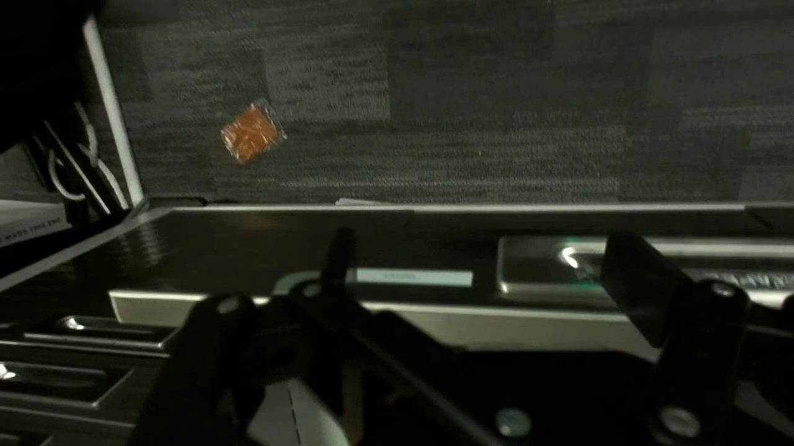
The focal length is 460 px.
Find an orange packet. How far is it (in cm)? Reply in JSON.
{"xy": [249, 132], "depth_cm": 122.3}
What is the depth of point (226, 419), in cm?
7.5
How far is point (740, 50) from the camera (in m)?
0.941
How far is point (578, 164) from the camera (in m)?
1.092
